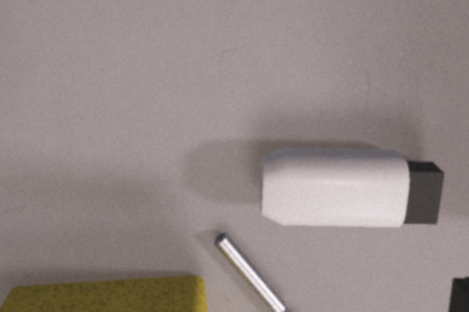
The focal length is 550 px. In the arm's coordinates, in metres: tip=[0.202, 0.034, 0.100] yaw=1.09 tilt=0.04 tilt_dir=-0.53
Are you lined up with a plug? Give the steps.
Plug: pixel (348, 188)
Spot straight below the gripper: (219, 195)
Gap right in the picture ≈ 0.034 m
Gap up in the picture ≈ 0.011 m
Picture right, in the arm's axes = (cos(yaw), sin(yaw)) = (cos(1.09), sin(1.09)) = (0.462, 0.887)
Picture up, in the arm's axes = (-sin(yaw), cos(yaw)) = (-0.887, 0.462)
Move = gap right × picture right + gap up × picture up = 0.034 × (0.462, 0.887) + 0.011 × (-0.887, 0.462) = (0.006, 0.035) m
New position = tip + move = (0.202, 0.034) + (0.006, 0.035) = (0.208, 0.069) m
Length of the move = √(0.006² + 0.035²) = 0.036 m
Lined up (within 0.02 m)? 0.036 ≥ 0.02, so no
